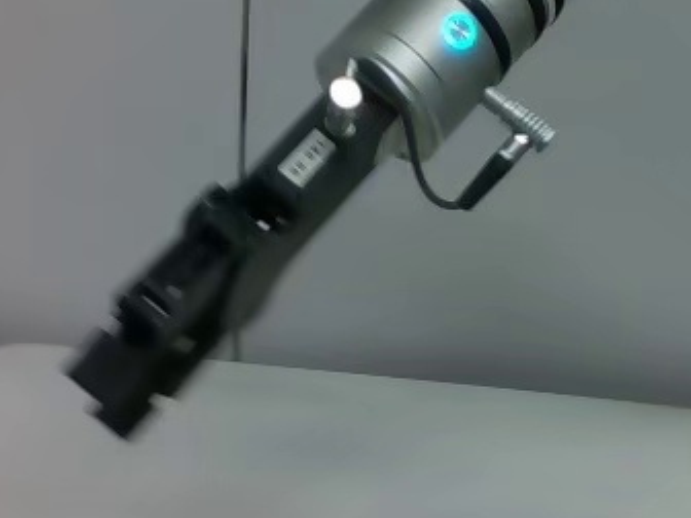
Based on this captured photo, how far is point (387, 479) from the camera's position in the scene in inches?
25.57

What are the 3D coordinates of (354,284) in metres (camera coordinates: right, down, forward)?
(0.006, 0.017, 0.821)

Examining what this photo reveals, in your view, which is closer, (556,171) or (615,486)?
(615,486)

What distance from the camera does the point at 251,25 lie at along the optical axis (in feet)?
2.605

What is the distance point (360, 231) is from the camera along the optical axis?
2.666ft

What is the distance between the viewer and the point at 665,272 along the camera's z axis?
79.2 cm

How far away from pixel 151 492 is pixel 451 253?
0.900ft

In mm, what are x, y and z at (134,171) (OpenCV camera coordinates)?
(-138, -57, 822)

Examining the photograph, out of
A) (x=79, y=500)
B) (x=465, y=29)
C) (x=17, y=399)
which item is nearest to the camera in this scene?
(x=465, y=29)

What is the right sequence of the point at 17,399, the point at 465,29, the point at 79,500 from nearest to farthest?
the point at 465,29, the point at 79,500, the point at 17,399

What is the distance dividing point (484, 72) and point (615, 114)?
318 mm

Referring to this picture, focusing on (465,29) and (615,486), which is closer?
(465,29)

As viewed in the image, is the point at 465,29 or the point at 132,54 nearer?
the point at 465,29

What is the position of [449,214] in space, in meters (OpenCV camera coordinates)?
(0.067, -0.028, 0.803)

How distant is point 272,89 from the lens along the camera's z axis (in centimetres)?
80.0

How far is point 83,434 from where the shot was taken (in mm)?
691

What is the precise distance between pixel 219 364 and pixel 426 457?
191 mm

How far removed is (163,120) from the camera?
31.99 inches

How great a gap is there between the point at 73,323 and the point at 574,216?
34.1 cm

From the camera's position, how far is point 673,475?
0.670m

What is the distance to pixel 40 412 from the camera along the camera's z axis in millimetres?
722

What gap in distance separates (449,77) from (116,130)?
0.397m

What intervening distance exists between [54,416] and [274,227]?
297 millimetres
